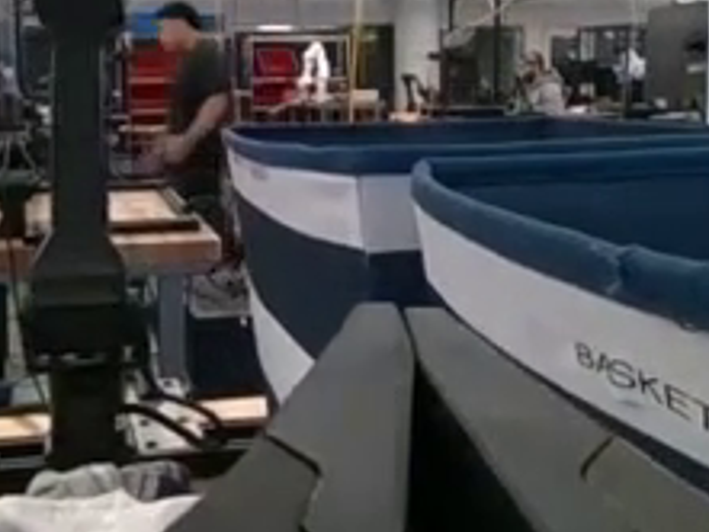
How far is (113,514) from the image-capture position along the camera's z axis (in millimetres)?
499

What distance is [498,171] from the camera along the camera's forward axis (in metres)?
0.381

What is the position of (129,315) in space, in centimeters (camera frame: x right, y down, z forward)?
(-15.9, 3.4, 73.3)

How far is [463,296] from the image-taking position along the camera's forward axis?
297 millimetres

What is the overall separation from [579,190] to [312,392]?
0.319 metres

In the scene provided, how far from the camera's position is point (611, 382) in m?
0.204

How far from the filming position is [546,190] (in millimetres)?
386

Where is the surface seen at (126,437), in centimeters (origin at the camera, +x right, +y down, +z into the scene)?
(-17.7, 13.2, 80.9)

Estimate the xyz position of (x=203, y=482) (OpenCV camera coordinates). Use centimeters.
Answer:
(-11.5, 16.2, 79.8)

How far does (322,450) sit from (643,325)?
0.400ft

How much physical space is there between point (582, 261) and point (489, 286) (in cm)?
6.7

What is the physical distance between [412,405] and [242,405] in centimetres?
82.5

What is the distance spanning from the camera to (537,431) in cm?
7.8

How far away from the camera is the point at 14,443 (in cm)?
79.4

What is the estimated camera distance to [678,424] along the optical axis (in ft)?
0.607

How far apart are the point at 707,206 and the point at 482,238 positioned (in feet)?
0.569

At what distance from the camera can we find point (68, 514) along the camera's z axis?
488 mm

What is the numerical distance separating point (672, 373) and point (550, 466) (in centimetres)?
11.5
